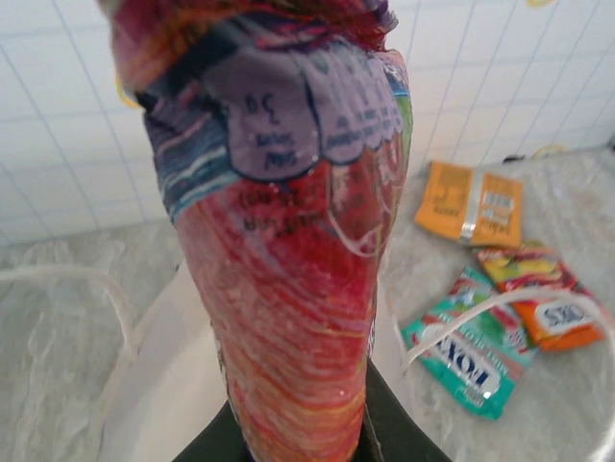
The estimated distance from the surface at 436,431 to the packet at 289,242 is 0.438 m.
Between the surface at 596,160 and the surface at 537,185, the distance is 0.160 m.
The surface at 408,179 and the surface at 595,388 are 0.398 m apart.
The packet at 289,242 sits 0.054 m from the camera.
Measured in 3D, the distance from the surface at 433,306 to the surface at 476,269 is 0.096 m.
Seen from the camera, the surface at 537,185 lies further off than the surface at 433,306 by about 0.163 m.
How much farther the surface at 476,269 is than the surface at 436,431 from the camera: 0.139 m.
